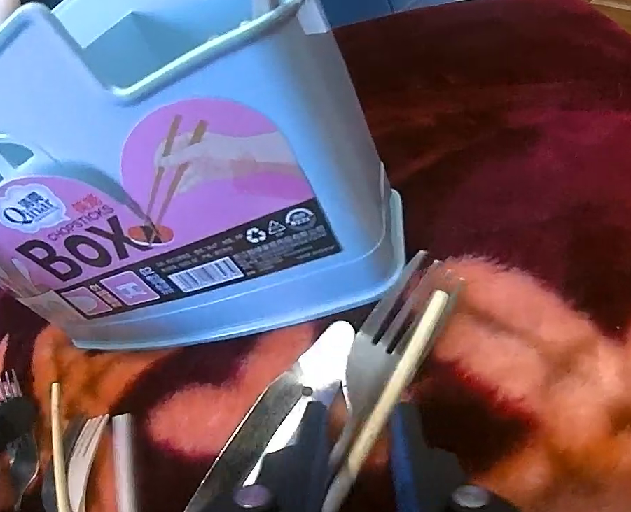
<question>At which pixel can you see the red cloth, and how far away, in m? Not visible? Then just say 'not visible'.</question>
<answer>600,138, 0.16 meters</answer>
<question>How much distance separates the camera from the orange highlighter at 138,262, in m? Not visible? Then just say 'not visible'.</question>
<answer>not visible</answer>
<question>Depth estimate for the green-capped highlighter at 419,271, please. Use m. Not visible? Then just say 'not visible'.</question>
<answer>not visible</answer>
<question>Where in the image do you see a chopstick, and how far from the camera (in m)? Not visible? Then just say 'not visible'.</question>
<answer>397,375, 0.12 meters</answer>
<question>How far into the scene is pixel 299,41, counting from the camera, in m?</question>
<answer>0.10 meters.</answer>
